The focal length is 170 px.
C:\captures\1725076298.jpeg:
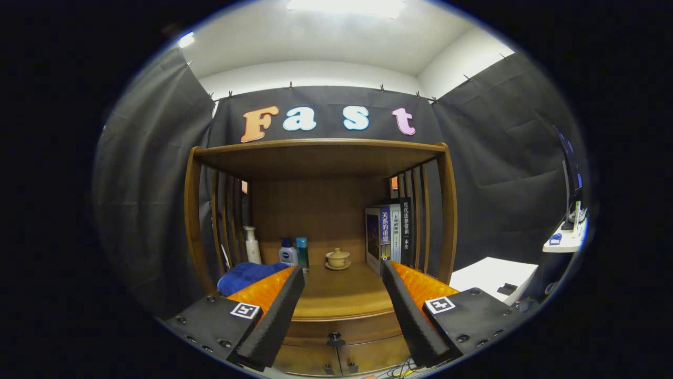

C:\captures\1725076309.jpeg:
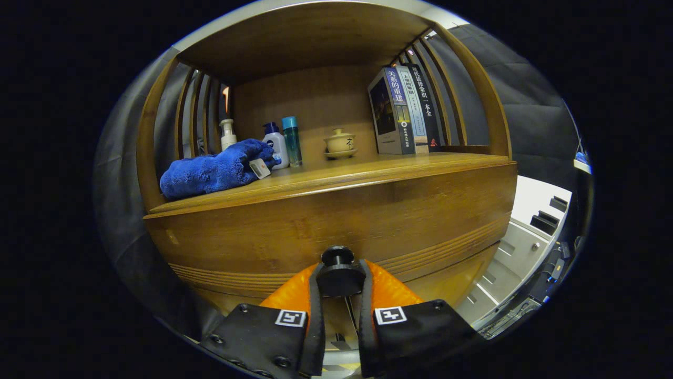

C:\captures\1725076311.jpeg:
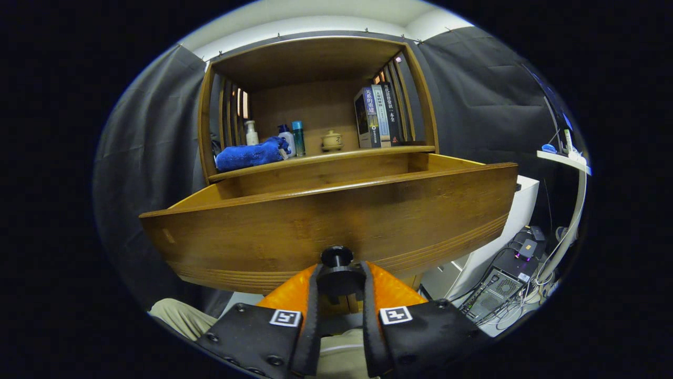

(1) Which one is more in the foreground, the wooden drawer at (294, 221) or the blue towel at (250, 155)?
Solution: the wooden drawer
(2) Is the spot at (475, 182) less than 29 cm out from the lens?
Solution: yes
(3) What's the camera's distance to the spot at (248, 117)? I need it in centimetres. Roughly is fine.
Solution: 55 cm
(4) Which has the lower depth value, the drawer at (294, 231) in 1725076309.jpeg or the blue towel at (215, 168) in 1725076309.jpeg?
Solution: the drawer
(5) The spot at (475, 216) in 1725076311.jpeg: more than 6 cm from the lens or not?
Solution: yes
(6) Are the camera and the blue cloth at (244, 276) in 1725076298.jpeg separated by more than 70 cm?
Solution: no
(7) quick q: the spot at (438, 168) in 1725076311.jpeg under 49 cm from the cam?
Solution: yes
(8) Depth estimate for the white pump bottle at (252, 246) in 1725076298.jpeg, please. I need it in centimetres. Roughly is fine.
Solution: 50 cm
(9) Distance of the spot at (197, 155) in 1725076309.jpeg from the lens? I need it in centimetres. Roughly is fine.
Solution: 27 cm
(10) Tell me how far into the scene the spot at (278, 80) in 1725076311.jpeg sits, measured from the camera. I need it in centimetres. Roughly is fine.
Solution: 50 cm
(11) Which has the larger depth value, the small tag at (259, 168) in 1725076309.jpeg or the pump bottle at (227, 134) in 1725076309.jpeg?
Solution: the pump bottle
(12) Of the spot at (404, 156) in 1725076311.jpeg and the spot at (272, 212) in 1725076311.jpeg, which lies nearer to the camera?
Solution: the spot at (272, 212) in 1725076311.jpeg
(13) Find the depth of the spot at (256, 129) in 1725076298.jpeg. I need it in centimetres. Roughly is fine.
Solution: 100 cm
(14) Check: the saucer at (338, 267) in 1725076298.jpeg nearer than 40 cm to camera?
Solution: no
